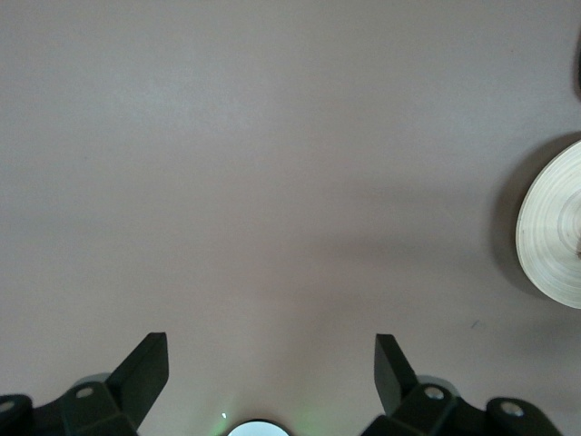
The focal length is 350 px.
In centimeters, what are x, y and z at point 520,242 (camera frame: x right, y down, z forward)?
(38.2, 3.5, 58.7)

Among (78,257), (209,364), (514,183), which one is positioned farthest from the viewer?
(209,364)

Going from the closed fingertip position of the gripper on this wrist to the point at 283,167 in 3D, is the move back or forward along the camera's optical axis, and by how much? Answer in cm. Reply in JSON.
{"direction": "forward", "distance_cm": 42.6}

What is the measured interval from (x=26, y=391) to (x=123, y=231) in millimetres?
403

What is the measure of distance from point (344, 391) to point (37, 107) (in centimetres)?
74.7

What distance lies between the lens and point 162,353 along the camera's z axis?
0.483 ft

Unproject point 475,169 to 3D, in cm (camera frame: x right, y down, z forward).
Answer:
(30.6, -8.8, 58.8)

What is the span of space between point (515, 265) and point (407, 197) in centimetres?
23.8

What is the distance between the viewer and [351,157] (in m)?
0.586

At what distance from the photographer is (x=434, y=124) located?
573mm

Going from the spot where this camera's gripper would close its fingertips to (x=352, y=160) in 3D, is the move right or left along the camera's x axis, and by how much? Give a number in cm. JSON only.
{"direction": "right", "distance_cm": 10.9}

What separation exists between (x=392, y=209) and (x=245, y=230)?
0.843ft

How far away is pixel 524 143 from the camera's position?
22.76 inches

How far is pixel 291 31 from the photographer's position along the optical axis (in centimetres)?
54.4

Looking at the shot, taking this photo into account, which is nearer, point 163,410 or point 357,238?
point 357,238

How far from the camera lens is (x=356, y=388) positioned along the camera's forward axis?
2.249 ft

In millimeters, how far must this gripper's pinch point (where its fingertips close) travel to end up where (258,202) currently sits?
454

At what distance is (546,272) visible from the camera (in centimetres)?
60.3

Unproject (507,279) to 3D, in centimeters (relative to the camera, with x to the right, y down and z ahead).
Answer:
(38.8, 10.4, 63.2)

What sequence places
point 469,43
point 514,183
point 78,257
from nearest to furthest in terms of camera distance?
point 469,43 < point 514,183 < point 78,257

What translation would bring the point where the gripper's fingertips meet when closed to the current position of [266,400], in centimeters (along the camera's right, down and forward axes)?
(-4.3, 29.1, 53.0)

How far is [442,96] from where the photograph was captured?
0.563 meters

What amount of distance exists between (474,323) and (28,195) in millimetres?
835

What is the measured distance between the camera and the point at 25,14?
0.544 metres

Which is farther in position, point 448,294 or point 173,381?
point 173,381

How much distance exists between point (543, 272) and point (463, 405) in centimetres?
62.7

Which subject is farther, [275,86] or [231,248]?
[231,248]
